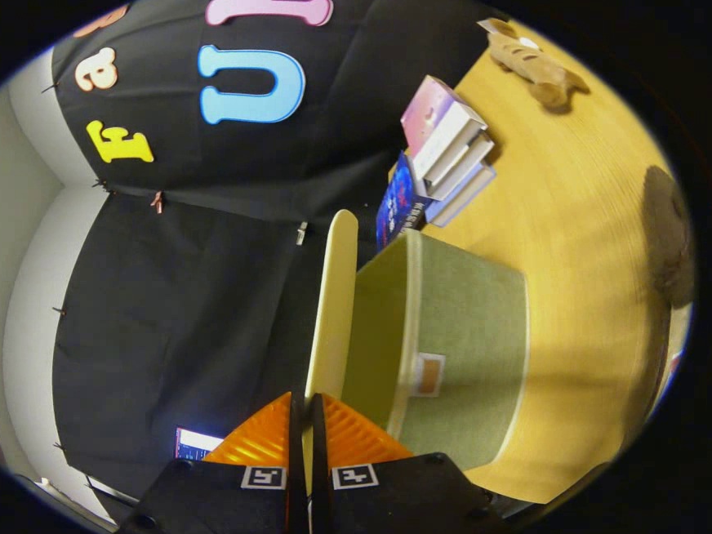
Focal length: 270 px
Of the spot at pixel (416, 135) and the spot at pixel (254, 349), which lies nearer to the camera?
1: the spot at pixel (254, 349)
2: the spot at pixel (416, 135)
2
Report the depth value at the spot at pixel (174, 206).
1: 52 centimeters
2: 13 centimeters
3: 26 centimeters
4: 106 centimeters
4
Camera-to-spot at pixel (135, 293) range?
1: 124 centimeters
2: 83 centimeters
2
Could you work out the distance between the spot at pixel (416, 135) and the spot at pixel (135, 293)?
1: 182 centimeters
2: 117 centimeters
2
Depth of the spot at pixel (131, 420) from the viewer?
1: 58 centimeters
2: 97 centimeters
1
